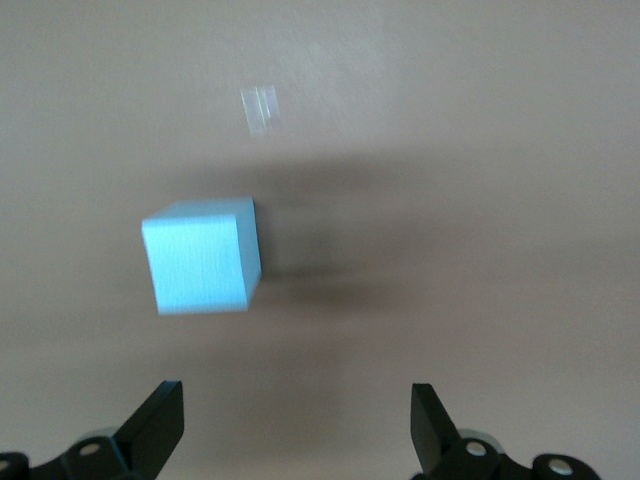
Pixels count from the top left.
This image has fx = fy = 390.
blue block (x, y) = 200,256
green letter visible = False
